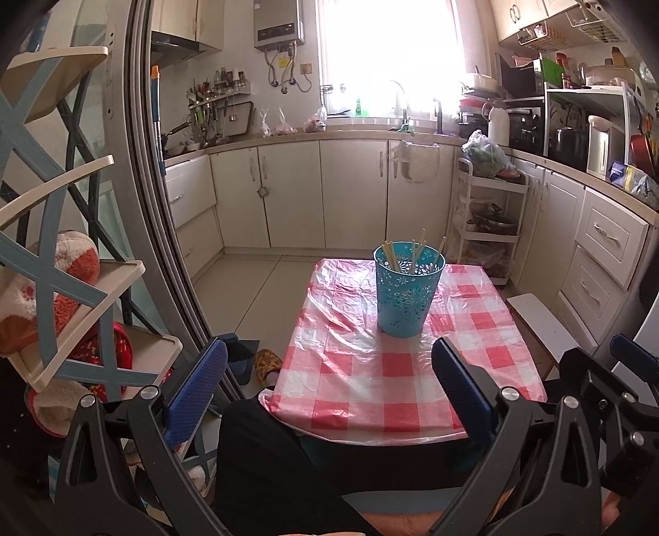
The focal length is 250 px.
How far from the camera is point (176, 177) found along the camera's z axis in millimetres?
1089

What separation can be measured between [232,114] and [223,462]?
2026 millimetres

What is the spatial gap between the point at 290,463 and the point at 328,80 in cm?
204.7

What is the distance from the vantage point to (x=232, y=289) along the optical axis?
1383 millimetres

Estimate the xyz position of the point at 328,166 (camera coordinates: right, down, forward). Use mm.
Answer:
(7, -553, 1306)

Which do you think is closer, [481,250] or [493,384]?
[493,384]

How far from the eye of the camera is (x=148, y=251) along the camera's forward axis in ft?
1.224

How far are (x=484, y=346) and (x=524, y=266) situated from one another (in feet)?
3.039

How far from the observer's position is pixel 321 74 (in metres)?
1.444

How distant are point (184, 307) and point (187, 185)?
3.334 feet

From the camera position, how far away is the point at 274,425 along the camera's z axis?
12.77 inches

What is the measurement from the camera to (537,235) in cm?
88.9

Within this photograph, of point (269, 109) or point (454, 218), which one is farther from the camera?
point (269, 109)

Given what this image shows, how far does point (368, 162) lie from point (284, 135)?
0.487 m

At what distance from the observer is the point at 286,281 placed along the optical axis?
1431mm

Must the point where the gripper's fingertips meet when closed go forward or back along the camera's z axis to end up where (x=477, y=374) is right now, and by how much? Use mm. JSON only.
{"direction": "back", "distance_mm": 53}

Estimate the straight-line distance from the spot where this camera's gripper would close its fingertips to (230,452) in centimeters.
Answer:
29.4

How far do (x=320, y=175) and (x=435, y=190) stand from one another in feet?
2.111

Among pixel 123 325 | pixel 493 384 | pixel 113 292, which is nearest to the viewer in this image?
pixel 493 384

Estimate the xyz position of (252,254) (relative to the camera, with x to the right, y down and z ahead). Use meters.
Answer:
(-0.518, -0.094, 1.703)

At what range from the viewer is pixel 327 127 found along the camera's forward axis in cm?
163.8

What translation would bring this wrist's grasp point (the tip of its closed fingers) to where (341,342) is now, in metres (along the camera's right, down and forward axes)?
(0.027, 0.110, 0.349)

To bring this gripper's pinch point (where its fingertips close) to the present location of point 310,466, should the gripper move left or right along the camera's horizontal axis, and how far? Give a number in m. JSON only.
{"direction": "left", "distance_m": 0.024}

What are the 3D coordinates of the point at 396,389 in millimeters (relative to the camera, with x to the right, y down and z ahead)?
(113, 200, 373)

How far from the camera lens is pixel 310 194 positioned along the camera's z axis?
1.409 meters

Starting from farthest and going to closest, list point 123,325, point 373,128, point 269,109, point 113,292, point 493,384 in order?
point 373,128 → point 269,109 → point 123,325 → point 113,292 → point 493,384

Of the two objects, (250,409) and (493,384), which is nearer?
(493,384)
